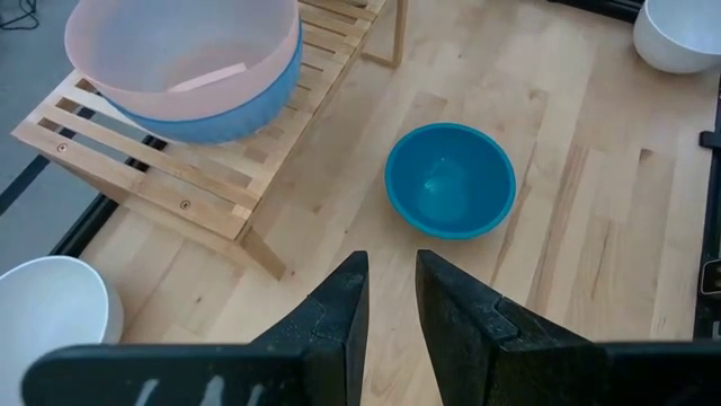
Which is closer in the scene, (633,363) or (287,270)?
(633,363)

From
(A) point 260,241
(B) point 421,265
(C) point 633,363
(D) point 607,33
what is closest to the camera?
(C) point 633,363

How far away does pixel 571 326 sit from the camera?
1.389 feet

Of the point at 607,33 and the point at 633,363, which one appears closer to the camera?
the point at 633,363

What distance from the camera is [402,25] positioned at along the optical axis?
51.3 centimetres

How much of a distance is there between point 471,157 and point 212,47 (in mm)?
324

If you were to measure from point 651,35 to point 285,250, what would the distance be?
60.9cm

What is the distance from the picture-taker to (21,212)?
1409mm

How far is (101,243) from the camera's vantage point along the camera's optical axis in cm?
47.4

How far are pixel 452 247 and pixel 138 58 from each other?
38.7 cm

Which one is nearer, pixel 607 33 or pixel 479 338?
pixel 479 338

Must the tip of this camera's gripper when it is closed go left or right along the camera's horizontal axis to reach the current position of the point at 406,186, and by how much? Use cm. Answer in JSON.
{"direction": "right", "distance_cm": 4.5}

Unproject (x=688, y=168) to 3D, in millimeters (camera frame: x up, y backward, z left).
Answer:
(53, -503, -454)

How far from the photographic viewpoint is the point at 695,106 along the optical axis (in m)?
0.55

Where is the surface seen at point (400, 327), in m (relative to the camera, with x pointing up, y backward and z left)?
(-0.141, -0.425, -0.043)

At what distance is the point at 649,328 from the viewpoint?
16.57 inches

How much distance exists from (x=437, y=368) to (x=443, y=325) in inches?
0.50

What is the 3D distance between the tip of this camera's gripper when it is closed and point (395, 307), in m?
0.34

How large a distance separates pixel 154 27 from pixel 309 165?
0.797 feet

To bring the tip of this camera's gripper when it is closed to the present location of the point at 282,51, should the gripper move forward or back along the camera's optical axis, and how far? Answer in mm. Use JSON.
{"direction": "forward", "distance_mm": 157}

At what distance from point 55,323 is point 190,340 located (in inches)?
6.17

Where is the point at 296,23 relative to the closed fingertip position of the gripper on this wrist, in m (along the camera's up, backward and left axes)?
(0.161, -0.171, 0.061)

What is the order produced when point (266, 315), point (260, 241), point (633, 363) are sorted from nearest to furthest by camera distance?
1. point (633, 363)
2. point (260, 241)
3. point (266, 315)

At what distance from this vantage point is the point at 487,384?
0.201ft

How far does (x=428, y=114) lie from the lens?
0.55m

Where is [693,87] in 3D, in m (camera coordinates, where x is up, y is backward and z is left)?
(0.185, -0.560, -0.511)

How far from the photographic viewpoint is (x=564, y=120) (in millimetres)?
539
